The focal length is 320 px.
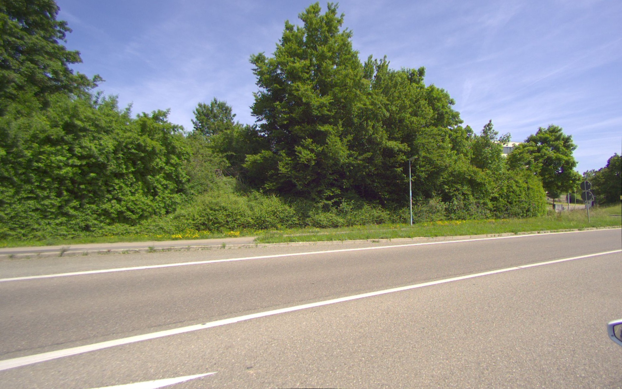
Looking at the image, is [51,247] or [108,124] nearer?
[51,247]

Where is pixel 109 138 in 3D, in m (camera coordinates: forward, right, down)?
(11.83, -7.55, -2.06)

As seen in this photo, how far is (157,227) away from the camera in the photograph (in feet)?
42.6

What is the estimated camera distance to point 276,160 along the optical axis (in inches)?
737

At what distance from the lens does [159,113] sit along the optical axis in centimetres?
1417

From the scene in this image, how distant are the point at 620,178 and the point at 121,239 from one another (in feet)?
297

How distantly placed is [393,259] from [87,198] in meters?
11.1

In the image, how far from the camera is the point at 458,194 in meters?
24.6

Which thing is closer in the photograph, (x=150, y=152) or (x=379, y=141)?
(x=150, y=152)

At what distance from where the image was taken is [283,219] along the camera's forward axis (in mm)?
16430

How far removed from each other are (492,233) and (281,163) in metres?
10.5

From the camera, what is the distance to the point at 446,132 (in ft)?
89.8

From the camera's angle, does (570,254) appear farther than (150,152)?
No

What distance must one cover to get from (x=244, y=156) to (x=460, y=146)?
20960 millimetres

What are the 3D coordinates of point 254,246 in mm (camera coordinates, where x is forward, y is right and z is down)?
(9910, -1834, 1474)

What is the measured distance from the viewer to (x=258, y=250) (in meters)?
8.83

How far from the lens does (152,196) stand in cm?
1371

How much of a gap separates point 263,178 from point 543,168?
99.6 feet

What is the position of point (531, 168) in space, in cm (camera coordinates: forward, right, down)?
(3080, 2105, -267)

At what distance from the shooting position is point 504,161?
85.8 ft

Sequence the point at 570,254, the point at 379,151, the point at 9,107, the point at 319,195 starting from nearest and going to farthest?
the point at 570,254 → the point at 9,107 → the point at 319,195 → the point at 379,151

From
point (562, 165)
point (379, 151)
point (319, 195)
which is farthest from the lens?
point (562, 165)

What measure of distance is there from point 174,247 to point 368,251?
5580mm
